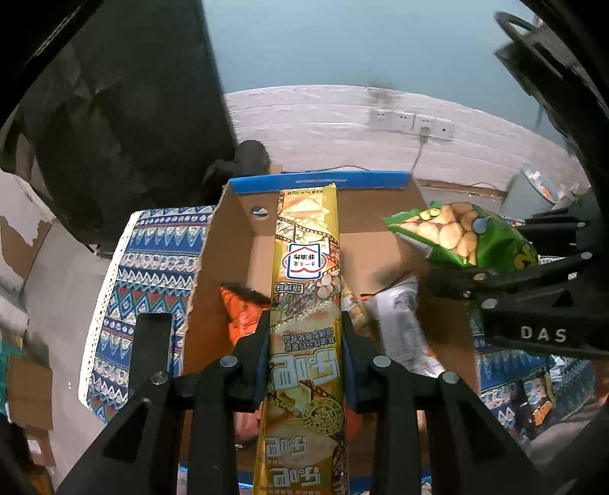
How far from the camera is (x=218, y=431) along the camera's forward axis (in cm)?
4.6

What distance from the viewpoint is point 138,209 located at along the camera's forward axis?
44.5 cm

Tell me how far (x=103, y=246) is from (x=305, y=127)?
102.4 centimetres

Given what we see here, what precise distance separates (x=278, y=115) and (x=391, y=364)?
85.3cm

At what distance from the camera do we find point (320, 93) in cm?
63.9

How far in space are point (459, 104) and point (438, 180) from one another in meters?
0.379

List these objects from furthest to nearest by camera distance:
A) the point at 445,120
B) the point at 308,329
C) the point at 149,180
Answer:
the point at 445,120 > the point at 149,180 > the point at 308,329

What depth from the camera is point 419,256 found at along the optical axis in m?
0.250

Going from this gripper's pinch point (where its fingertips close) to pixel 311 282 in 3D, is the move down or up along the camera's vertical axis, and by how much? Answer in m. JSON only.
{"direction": "up", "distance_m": 0.022}

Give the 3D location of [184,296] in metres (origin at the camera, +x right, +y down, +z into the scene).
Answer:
(-0.178, 0.059, 0.314)

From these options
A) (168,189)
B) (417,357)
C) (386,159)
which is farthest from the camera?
(386,159)

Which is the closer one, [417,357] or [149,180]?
[417,357]

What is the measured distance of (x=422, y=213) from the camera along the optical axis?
12.2 centimetres

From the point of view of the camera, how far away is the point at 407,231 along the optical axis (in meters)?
0.123

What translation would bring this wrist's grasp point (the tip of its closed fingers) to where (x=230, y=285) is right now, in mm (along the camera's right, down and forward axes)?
(-77, -5, 107)

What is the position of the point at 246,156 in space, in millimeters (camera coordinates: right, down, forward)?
(-199, -351, 748)

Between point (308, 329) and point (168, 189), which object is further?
point (168, 189)

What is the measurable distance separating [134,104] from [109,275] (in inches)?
13.43

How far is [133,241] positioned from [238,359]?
16.01 inches

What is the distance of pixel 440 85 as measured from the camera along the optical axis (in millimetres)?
524

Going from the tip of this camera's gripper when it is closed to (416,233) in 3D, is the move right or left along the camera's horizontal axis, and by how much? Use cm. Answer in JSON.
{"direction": "right", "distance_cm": 6.3}

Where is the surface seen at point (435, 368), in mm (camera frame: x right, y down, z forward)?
(110, 93, 155)

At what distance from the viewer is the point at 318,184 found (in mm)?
266

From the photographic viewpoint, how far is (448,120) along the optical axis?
0.631 m

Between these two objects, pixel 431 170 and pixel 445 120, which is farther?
pixel 431 170

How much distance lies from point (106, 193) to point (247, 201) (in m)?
0.392

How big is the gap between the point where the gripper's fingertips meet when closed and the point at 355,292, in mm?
176
